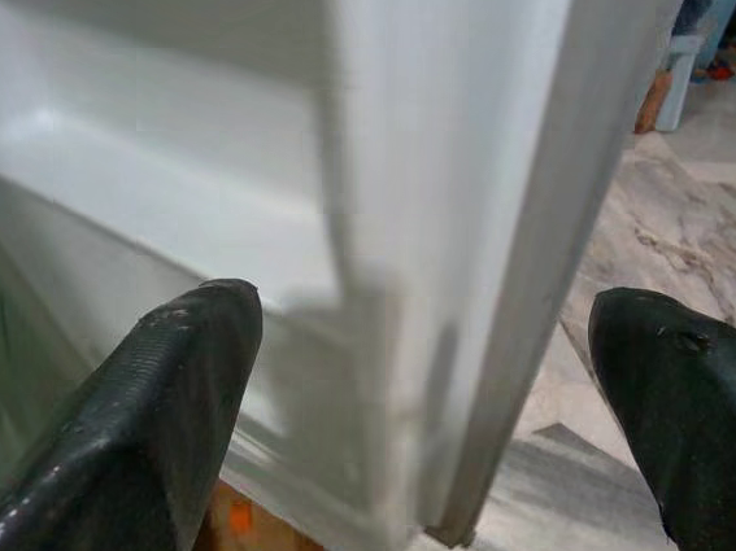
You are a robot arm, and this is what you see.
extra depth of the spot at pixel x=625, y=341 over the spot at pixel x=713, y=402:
2.3 centimetres.
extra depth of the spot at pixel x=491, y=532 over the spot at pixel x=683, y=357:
70.1 centimetres.
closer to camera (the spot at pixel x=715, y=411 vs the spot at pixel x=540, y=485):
The spot at pixel x=715, y=411.
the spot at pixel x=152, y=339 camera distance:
6.9 centimetres.
